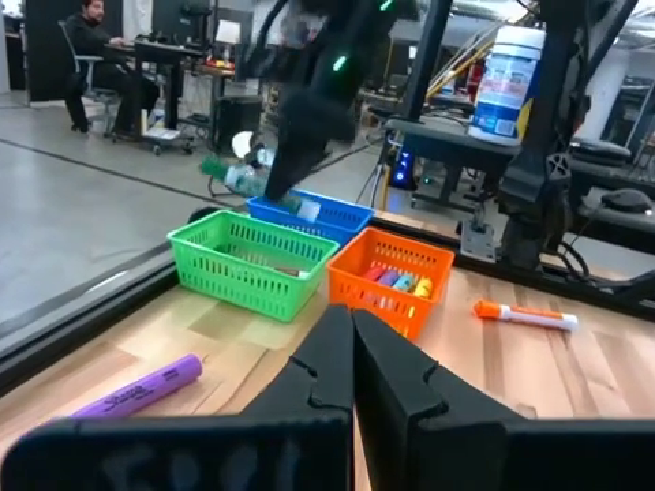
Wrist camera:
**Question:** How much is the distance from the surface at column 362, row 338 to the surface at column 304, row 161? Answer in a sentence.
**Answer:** The distance of the surface at column 362, row 338 from the surface at column 304, row 161 is about 12.6 in.

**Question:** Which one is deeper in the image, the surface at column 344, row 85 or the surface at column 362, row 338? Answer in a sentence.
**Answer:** Between the surface at column 362, row 338 and the surface at column 344, row 85, the more distant from the lens is the surface at column 344, row 85.

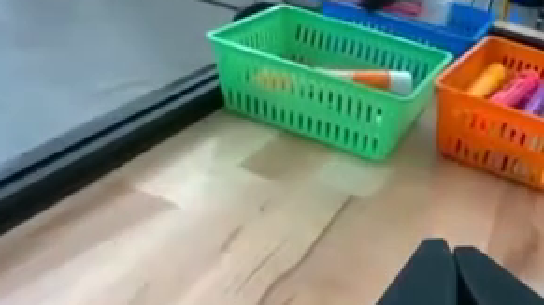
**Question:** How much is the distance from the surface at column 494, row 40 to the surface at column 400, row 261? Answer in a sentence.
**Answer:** The distance of the surface at column 494, row 40 from the surface at column 400, row 261 is about 10.5 in.

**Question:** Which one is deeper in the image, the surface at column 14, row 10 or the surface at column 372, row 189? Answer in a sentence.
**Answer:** Between the surface at column 372, row 189 and the surface at column 14, row 10, the more distant from the lens is the surface at column 14, row 10.

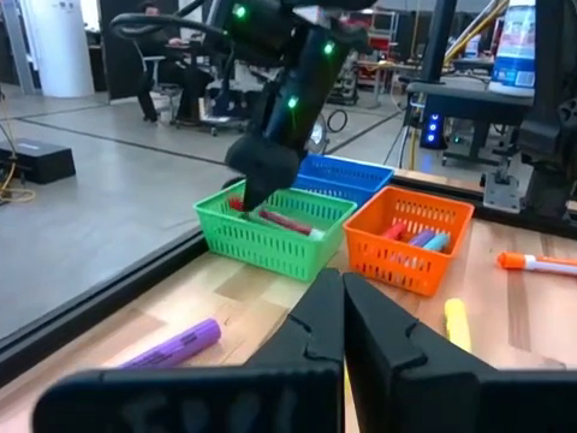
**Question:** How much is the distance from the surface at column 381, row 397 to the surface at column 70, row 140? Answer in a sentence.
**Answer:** The distance of the surface at column 381, row 397 from the surface at column 70, row 140 is about 166.4 in.

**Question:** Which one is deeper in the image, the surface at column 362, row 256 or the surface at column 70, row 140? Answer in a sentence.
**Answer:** Between the surface at column 70, row 140 and the surface at column 362, row 256, the more distant from the lens is the surface at column 70, row 140.

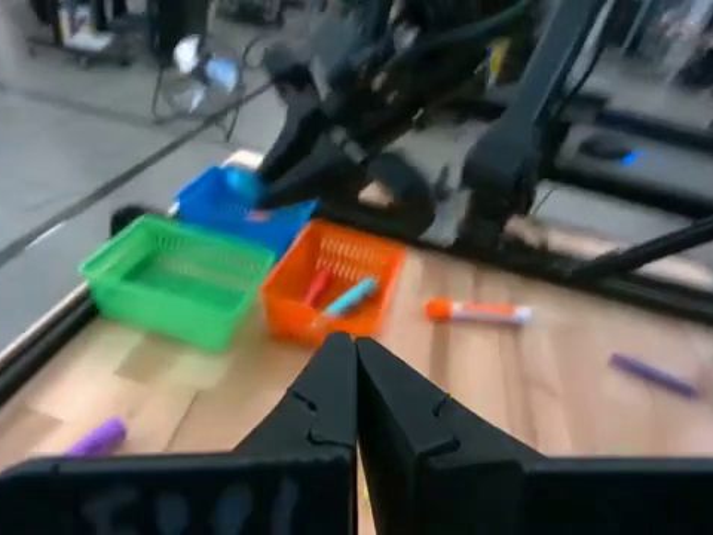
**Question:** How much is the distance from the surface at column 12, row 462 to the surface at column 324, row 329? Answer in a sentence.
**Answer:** The distance of the surface at column 12, row 462 from the surface at column 324, row 329 is about 10.0 in.

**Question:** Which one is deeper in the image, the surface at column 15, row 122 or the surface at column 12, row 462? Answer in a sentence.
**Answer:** Between the surface at column 12, row 462 and the surface at column 15, row 122, the more distant from the lens is the surface at column 15, row 122.

